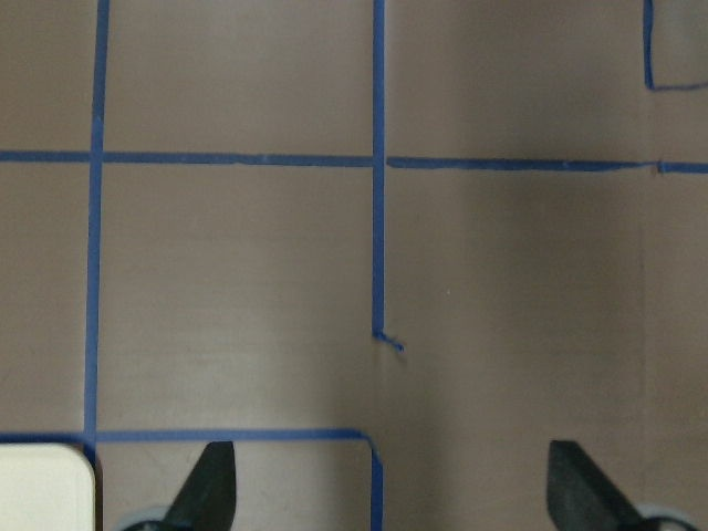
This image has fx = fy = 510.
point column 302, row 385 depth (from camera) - 17.7 in
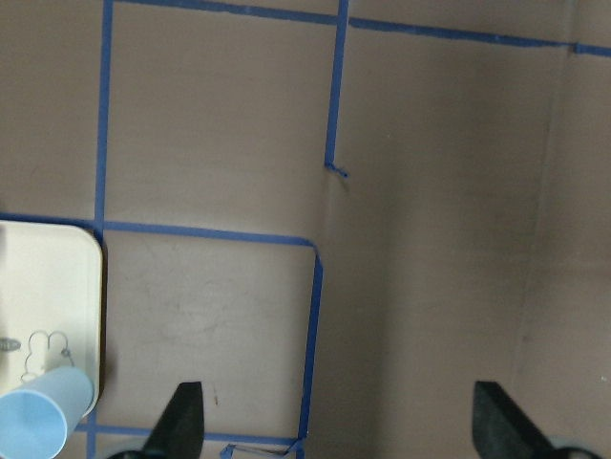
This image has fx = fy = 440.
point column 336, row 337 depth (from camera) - 20.1 in
